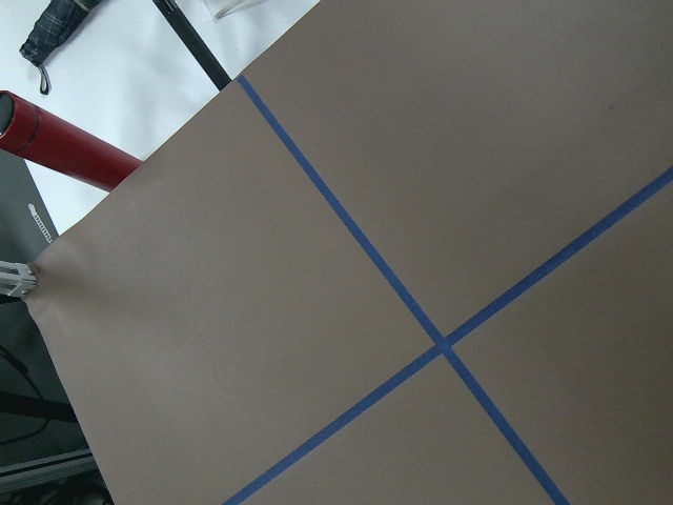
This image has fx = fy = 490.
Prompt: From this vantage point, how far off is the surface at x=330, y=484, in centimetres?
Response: Estimated at 46.8 cm.

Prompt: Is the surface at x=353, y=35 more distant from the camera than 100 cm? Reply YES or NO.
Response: NO.

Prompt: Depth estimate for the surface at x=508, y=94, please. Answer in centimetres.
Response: Estimated at 48.3 cm.

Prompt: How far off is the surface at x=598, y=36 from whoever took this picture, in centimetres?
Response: Approximately 46.5 cm.

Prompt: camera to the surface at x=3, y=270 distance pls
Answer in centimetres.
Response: About 60.5 cm from the camera.

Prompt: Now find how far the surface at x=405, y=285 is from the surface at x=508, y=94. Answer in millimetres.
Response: Roughly 215 mm in a straight line.

